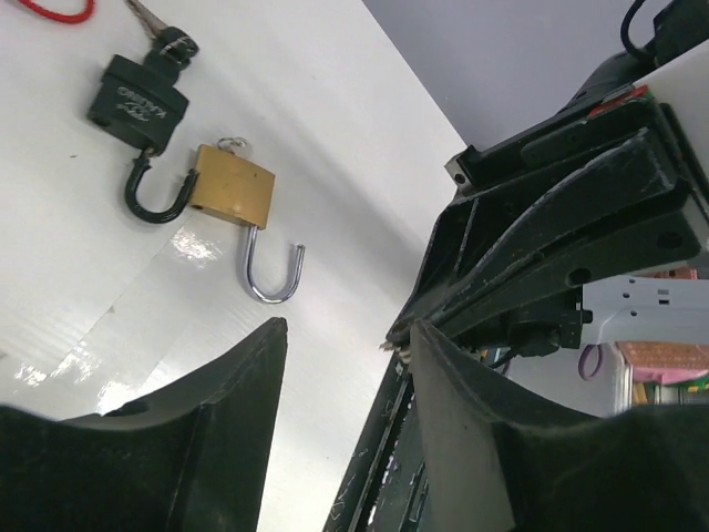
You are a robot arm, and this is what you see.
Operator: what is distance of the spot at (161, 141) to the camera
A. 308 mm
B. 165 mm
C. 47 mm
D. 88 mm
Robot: A
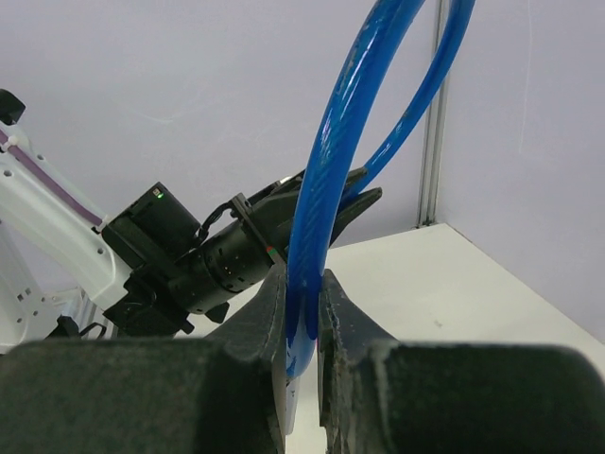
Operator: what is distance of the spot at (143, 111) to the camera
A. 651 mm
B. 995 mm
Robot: A
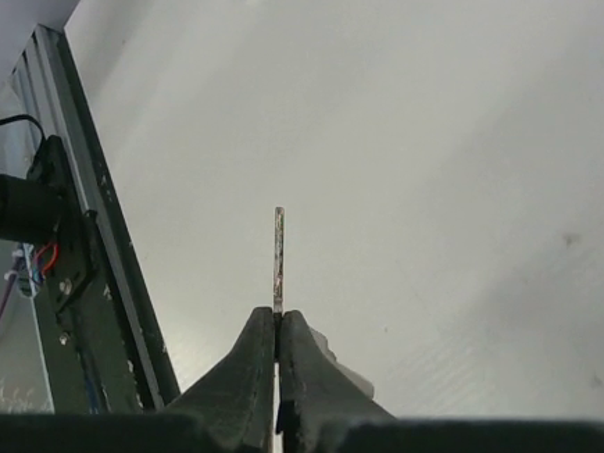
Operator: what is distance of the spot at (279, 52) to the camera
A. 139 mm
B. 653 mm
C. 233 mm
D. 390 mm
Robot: D
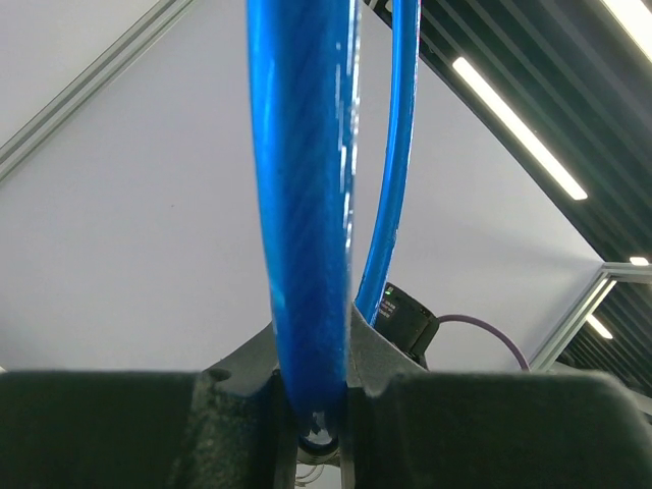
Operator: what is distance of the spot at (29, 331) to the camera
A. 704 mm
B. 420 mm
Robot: A
